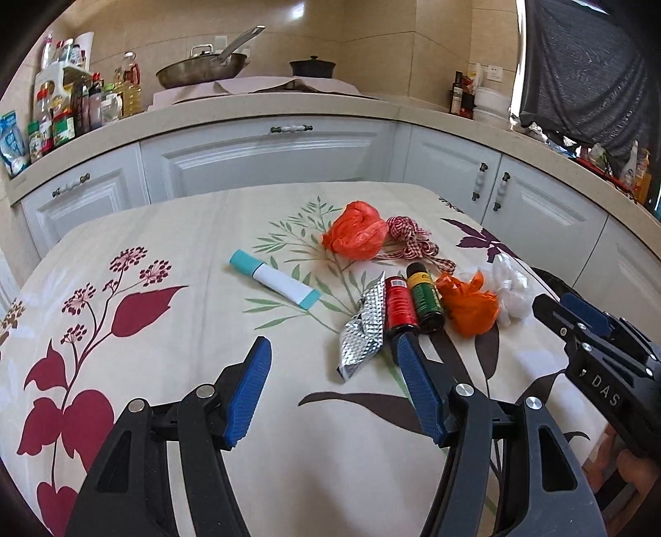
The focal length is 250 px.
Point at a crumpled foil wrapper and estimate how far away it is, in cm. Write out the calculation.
Position in the image: (362, 331)
Opposite edges: (352, 319), (383, 338)
Span in pixels = √((383 − 352)² + (338 − 319)²) = 36 px
Real span ≈ 2.5 cm
Depth = focal length × real span ÷ span in pixels = 250 × 2.5 ÷ 36 = 17.4 cm
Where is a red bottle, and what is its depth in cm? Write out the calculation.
Position in the image: (400, 304)
Opposite edges: (386, 319), (417, 319)
Span in pixels = 417 − 386 = 31 px
Real span ≈ 2.2 cm
Depth = focal length × real span ÷ span in pixels = 250 × 2.2 ÷ 31 = 17.7 cm
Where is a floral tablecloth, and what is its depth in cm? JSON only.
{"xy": [174, 248], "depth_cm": 25.3}
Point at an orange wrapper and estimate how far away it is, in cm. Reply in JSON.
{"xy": [467, 306], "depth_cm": 17.5}
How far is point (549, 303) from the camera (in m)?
0.123
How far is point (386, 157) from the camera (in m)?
0.828
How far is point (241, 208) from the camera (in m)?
0.337
